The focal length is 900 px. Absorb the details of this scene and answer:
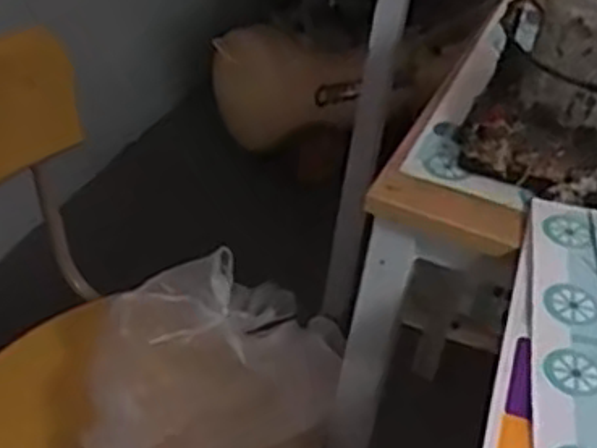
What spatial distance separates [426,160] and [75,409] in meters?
0.43

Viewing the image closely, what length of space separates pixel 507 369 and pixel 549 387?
1.12 inches

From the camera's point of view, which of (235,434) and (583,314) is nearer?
(583,314)

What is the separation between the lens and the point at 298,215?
6.985 feet

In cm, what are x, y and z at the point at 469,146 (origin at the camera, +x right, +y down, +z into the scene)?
(14.2, -6.4, 76.1)

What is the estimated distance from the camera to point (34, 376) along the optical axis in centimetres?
93.1

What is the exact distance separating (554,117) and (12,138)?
550 mm

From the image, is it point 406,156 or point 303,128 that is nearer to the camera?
point 406,156

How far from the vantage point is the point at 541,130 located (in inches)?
29.90

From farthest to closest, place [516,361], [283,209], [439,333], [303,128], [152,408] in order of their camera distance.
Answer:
[283,209]
[303,128]
[439,333]
[152,408]
[516,361]

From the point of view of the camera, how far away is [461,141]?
2.558 feet

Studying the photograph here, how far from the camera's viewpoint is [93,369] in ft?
2.92

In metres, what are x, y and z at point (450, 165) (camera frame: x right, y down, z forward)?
(0.129, -0.049, 0.778)

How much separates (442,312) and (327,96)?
0.52m

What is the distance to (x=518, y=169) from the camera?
742 millimetres

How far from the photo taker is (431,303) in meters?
1.57

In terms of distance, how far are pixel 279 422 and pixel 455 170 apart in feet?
1.09

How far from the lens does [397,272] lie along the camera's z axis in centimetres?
78.8

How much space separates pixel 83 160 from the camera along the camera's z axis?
154.8 centimetres

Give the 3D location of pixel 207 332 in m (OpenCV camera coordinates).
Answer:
(-0.095, 0.113, 0.936)

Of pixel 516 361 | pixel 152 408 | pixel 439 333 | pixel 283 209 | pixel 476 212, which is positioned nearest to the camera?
pixel 516 361

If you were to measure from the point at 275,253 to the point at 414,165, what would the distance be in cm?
141.5
